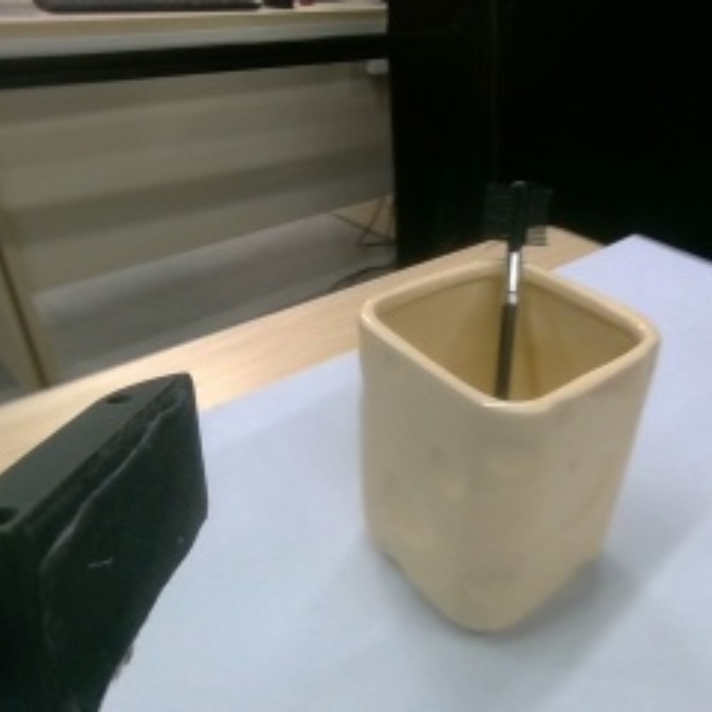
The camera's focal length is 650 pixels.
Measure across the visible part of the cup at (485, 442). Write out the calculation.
Actual size ≈ 9.5 cm
Edges: (362, 408), (619, 480)
Apparent size = √((619 − 362)² + (480 − 408)²) = 267 px
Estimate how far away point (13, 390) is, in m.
1.384
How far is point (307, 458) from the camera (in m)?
0.311
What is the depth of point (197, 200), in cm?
145.7
